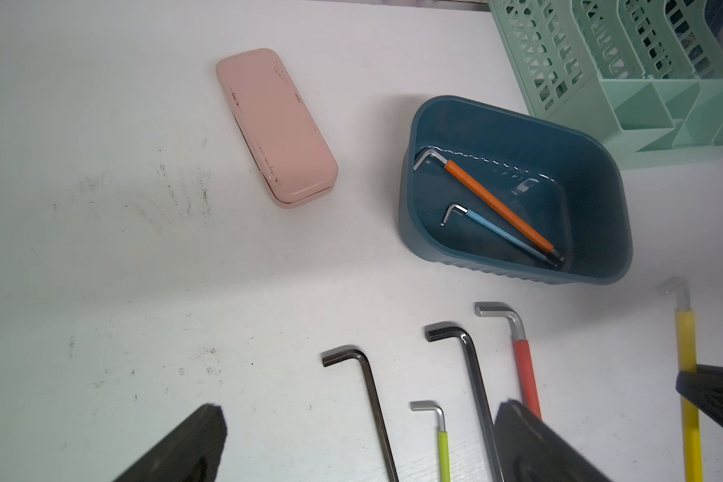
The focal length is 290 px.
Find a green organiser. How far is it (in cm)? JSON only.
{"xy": [638, 75], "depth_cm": 34.5}
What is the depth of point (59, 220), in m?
0.257
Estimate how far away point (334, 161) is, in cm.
29.5
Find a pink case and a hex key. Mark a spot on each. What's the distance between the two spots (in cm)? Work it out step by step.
Pink case: pixel (294, 159), depth ≈ 28.6 cm
Hex key: pixel (351, 353), depth ≈ 27.0 cm
Difference across the image ≈ 18.5 cm
Depth difference = 28.6 - 27.0 = 1.6 cm
Distance = √(difference across the image² + depth difference²) = √(18.5² + 1.6²) = 18.6 cm
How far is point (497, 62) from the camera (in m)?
0.425
